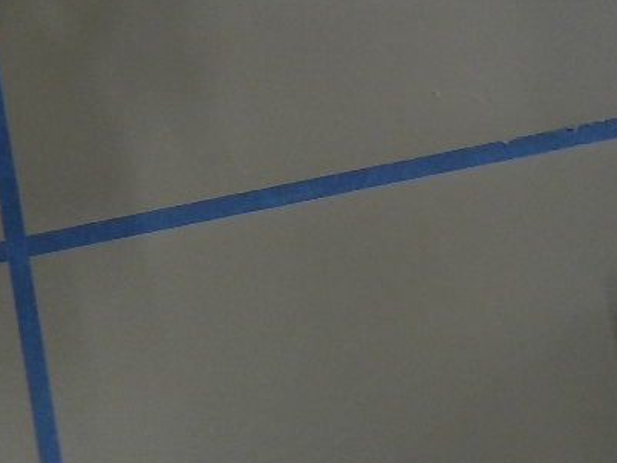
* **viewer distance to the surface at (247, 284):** 34 cm
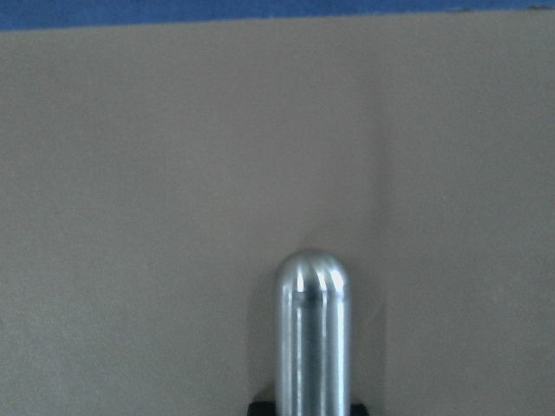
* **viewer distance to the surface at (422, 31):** 12 cm
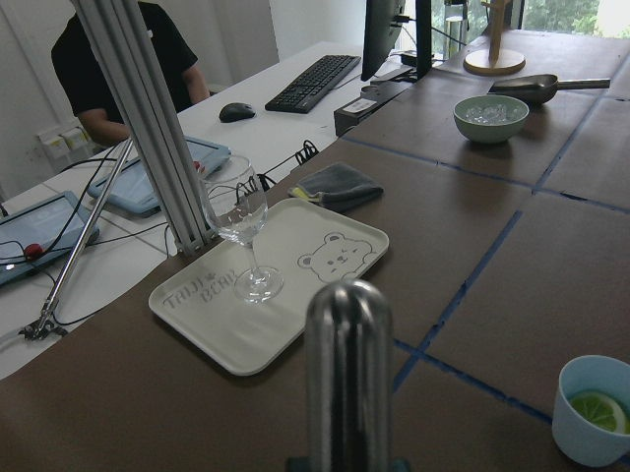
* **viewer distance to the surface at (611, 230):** 65 cm
